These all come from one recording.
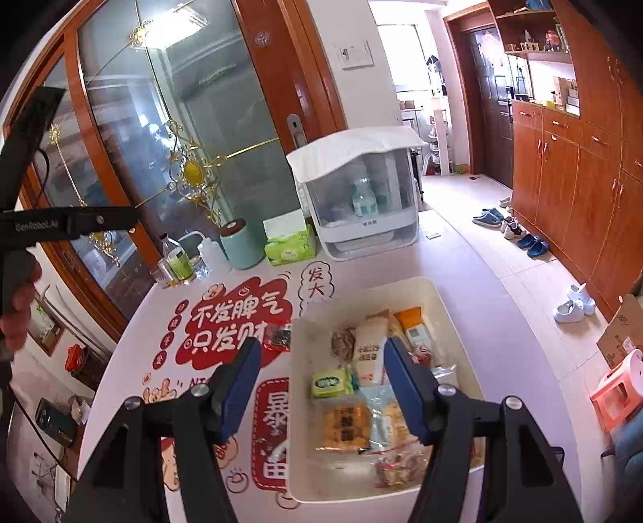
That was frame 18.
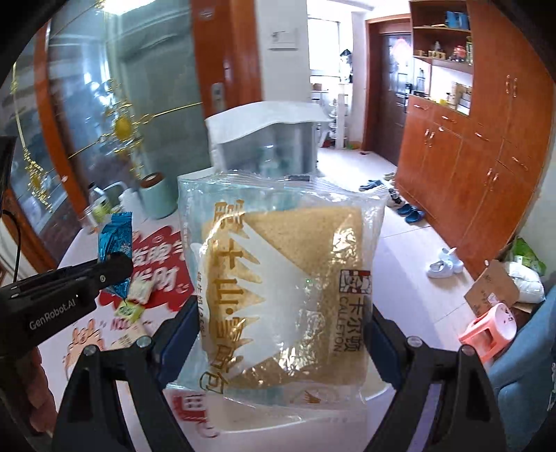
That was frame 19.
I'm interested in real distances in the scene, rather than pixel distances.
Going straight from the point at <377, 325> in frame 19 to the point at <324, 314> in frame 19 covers 25 mm.
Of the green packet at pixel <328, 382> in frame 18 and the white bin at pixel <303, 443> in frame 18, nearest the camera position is the white bin.
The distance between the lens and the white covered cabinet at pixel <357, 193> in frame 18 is 538 mm.
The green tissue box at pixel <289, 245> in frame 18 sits 669 mm from the camera.
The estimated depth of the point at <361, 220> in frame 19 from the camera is 96 mm.
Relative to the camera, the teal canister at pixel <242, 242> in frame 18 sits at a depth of 692 mm.
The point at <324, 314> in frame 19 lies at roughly 90 mm from the camera.
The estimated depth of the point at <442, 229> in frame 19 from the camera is 1455 mm.
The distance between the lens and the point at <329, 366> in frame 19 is 86 mm.
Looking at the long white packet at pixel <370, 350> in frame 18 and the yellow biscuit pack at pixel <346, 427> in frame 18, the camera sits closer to the yellow biscuit pack.
